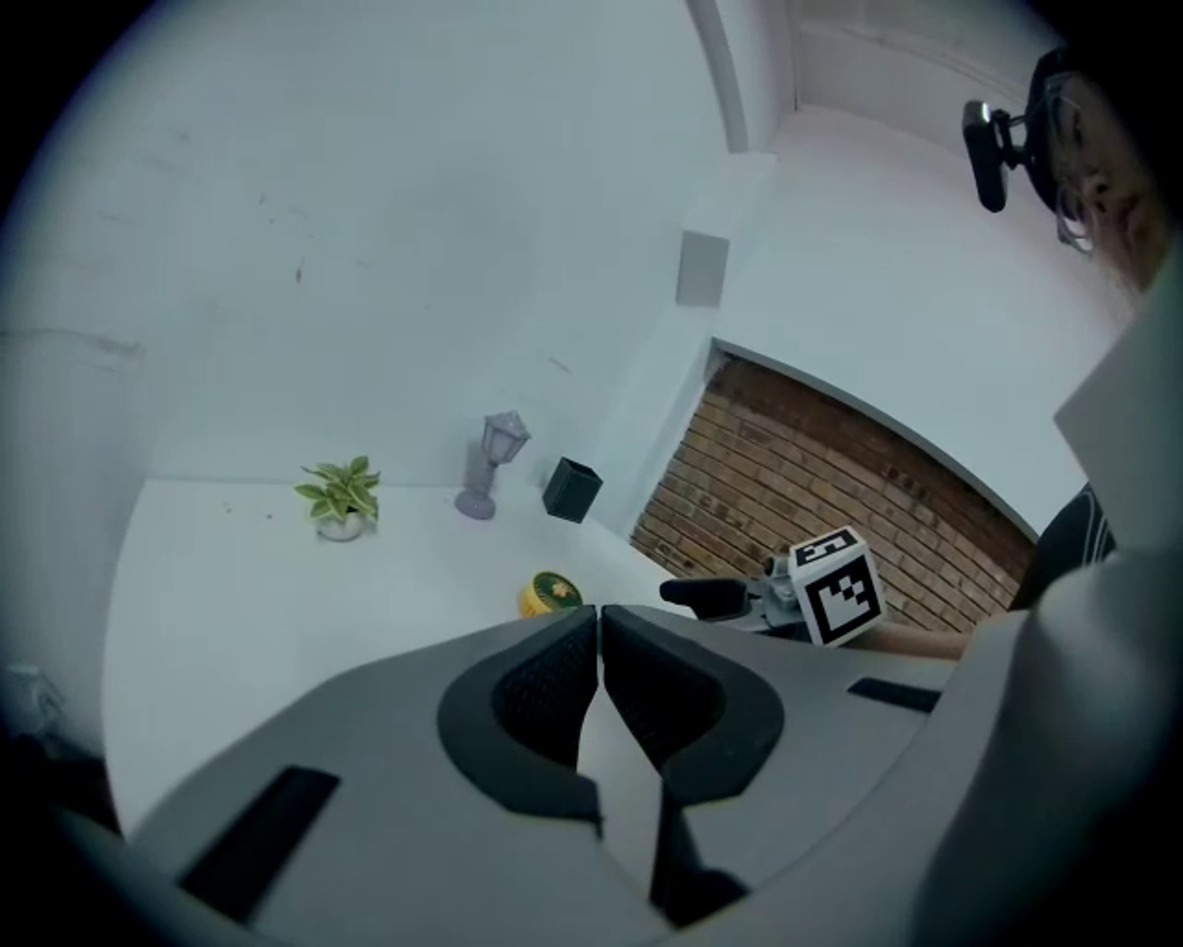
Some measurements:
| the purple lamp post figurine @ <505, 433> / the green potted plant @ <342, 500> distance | 243 millimetres |
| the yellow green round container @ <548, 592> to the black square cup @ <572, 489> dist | 318 millimetres |
